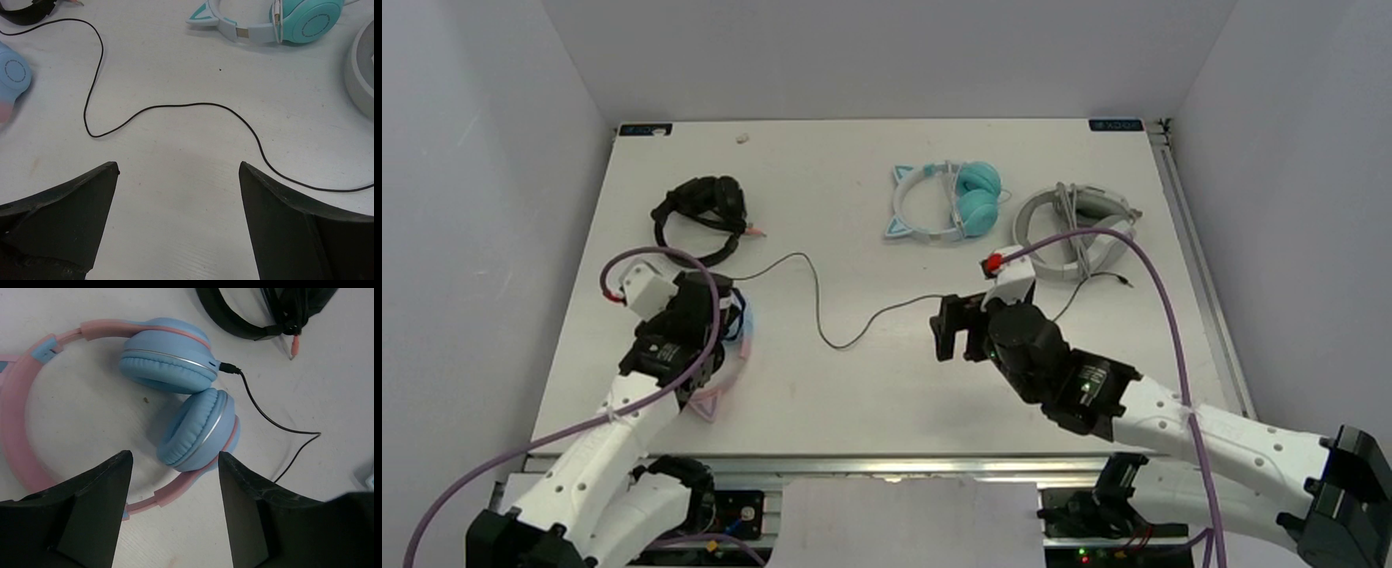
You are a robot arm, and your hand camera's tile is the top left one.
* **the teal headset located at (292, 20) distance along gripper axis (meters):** 0.217
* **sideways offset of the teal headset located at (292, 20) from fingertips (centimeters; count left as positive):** -13.6
